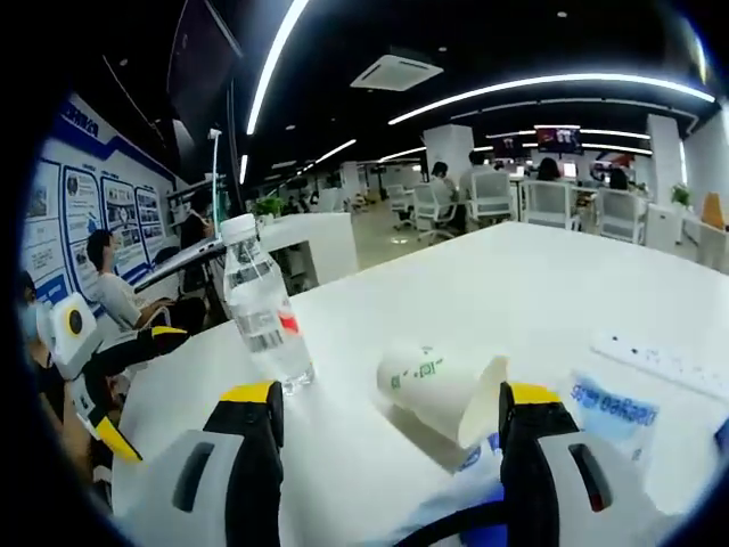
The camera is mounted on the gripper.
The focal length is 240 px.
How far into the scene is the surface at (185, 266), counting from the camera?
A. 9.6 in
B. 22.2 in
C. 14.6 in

C.

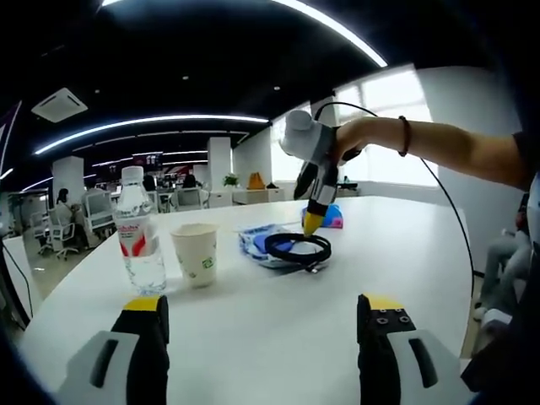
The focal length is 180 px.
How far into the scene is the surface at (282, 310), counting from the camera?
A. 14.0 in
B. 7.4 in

B.

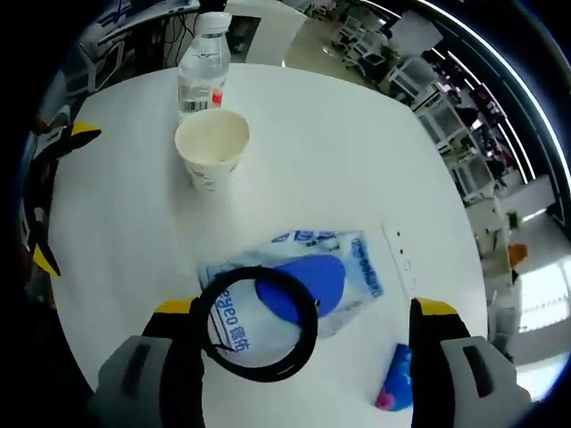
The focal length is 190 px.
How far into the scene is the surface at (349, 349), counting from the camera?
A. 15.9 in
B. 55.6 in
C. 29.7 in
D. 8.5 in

D.

